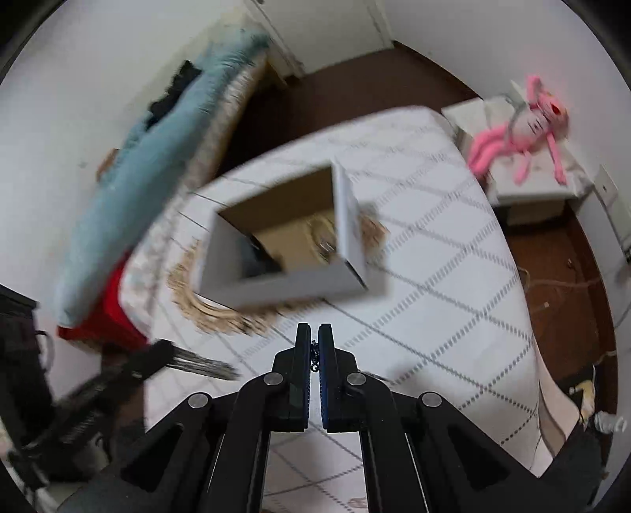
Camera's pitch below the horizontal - 53°
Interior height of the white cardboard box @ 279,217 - 2.8 inches
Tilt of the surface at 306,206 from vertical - 4°
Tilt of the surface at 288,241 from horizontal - 1°
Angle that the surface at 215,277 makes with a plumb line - 0°
